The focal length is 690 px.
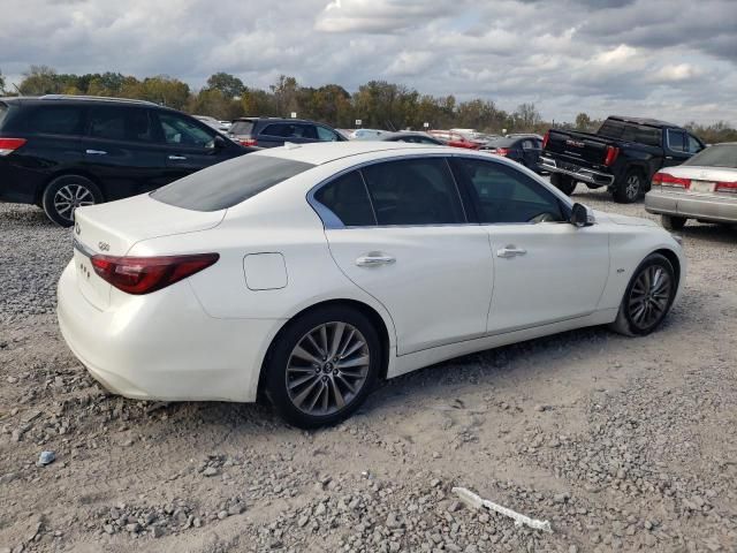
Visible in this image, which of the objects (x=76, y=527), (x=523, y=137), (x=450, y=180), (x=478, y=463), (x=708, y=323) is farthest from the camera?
(x=523, y=137)

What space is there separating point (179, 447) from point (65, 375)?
1.19 meters

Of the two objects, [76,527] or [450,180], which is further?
[450,180]

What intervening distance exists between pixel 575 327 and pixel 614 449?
150cm

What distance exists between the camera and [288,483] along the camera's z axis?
3.20 metres

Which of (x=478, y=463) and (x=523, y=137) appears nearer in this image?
(x=478, y=463)

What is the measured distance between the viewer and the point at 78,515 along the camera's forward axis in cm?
288

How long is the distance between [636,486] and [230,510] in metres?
1.89

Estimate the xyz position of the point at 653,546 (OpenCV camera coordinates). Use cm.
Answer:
(118, 112, 285)

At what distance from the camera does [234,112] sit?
61.2 metres

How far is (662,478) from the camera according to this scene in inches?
131

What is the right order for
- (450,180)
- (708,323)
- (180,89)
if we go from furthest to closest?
(180,89), (708,323), (450,180)

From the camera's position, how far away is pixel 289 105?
63750 mm

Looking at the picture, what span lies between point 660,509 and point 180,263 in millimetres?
2455

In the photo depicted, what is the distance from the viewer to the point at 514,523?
2938mm

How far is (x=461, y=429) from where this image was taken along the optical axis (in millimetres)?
3771

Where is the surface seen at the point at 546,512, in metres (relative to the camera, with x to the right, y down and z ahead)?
(0.79, 1.04, 3.04)

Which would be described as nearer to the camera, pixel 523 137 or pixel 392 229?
pixel 392 229

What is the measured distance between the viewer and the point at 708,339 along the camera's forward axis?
548cm

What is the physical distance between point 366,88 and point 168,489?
2794 inches

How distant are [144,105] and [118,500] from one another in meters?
7.66

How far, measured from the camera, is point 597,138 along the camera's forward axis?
569 inches

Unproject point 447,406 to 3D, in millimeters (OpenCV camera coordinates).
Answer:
(467, 767, 4070)
